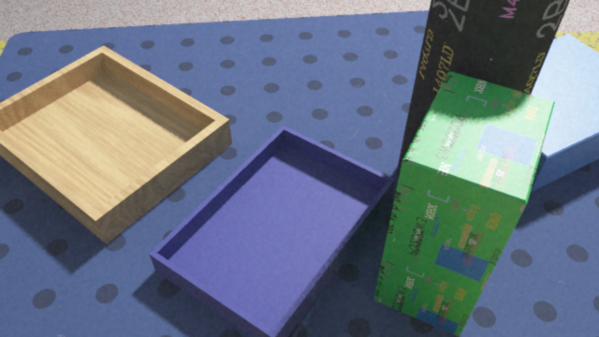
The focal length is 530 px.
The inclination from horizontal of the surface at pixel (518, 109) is 0 degrees.
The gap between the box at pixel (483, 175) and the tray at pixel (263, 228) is 1.5 cm.
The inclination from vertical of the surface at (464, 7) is 0 degrees.
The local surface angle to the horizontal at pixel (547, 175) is 90 degrees.
